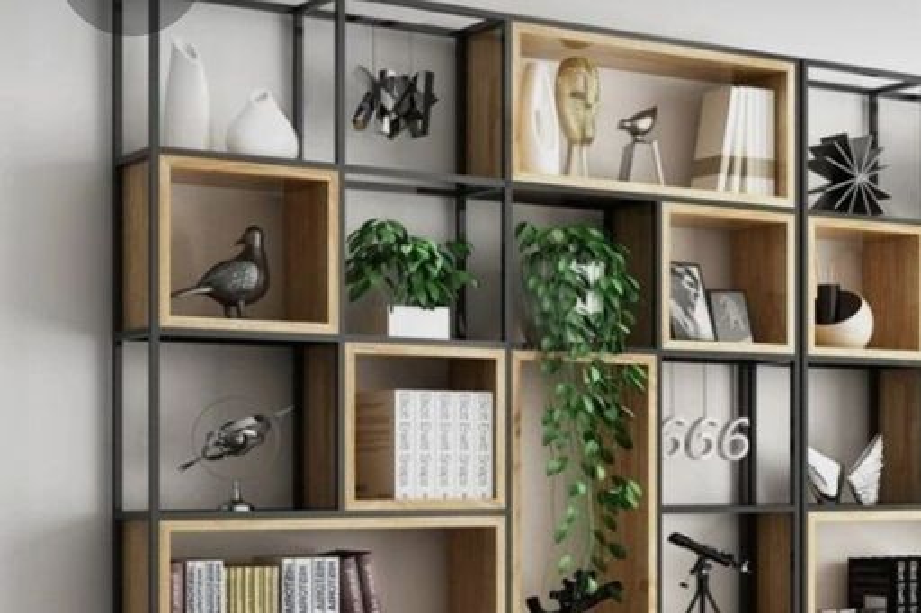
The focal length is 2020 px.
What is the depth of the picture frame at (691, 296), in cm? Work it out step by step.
Edge pixels: (687, 262), (693, 341)
Actual size ≈ 20.4 cm
Size in pixels = √((693 − 687)² + (341 − 262)²) = 79 px
Distance from the camera = focal length × actual size / size in pixels = 2020 × 20.4 / 79 = 521.6 cm
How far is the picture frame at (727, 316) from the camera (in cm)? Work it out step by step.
Edge pixels: (725, 289), (734, 343)
Actual size ≈ 14.2 cm
Size in pixels = √((734 − 725)² + (343 − 289)²) = 55 px
Distance from the camera = focal length × actual size / size in pixels = 2020 × 14.2 / 55 = 521.5 cm
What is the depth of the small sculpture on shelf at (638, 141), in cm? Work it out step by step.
Edge pixels: (651, 106), (658, 185)
Actual size ≈ 20.2 cm
Size in pixels = √((658 − 651)² + (185 − 106)²) = 79 px
Distance from the camera = focal length × actual size / size in pixels = 2020 × 20.2 / 79 = 516.5 cm
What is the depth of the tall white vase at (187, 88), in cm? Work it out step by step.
Edge pixels: (187, 43), (187, 150)
Actual size ≈ 23.1 cm
Size in pixels = 150 − 43 = 107 px
Distance from the camera = focal length × actual size / size in pixels = 2020 × 23.1 / 107 = 436.1 cm
